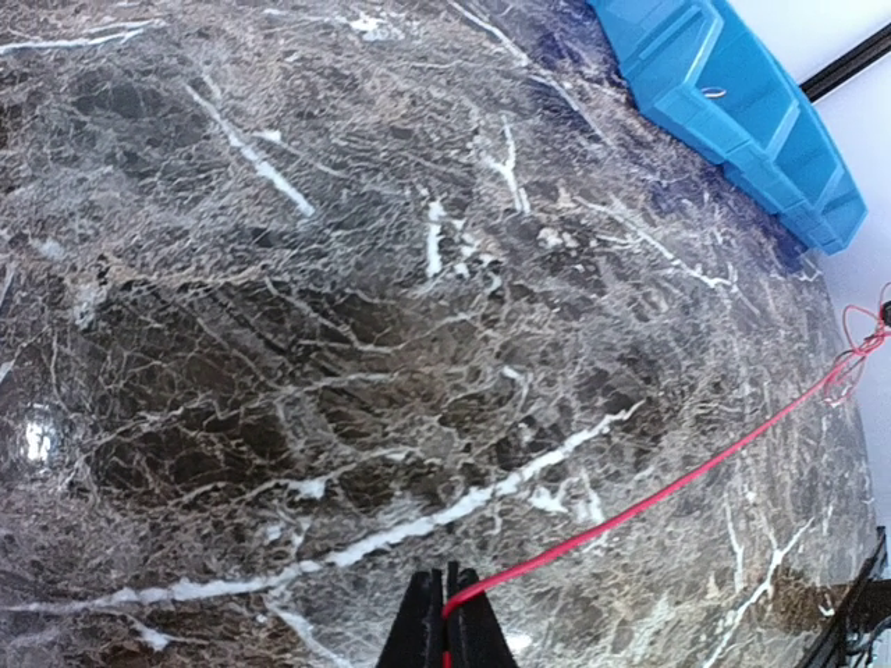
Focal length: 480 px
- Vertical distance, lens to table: 6.0 in.
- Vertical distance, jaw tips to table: 2.4 in.
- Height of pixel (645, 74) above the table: 1.0 in.
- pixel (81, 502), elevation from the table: 0.0 in.
